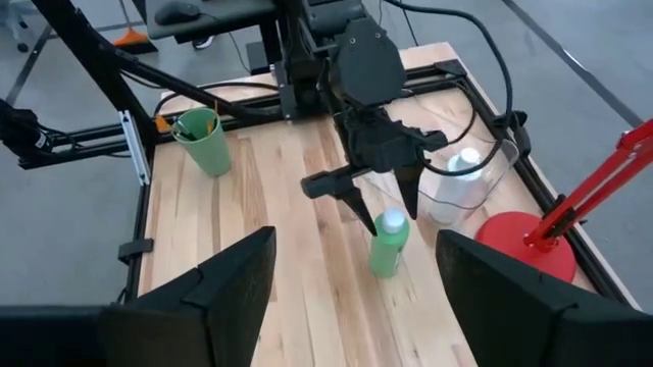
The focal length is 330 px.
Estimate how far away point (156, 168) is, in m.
0.706
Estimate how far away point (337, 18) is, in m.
0.354
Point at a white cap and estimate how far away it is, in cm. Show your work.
Location: (393, 220)
Opposite edges: (387, 232), (398, 209)
Apparent span = √((398 - 387)² + (232 - 209)²) = 25 px
Real span ≈ 3.3 cm
Depth = focal length × real span / apparent span = 330 × 3.3 / 25 = 43.6 cm
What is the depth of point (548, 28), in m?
2.371
